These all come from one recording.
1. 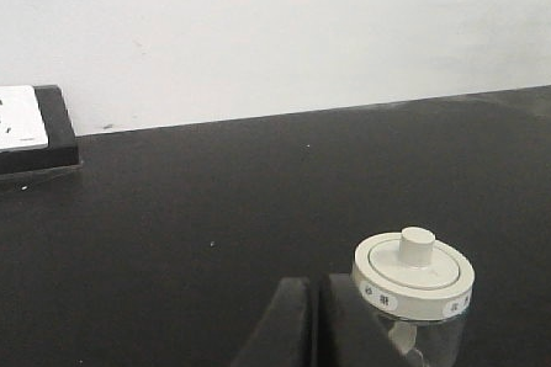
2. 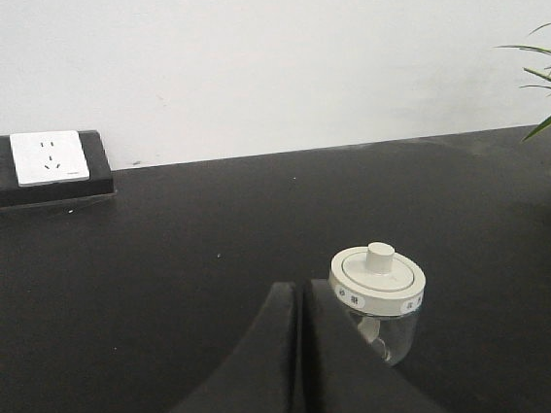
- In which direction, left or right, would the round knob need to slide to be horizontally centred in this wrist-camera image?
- Left
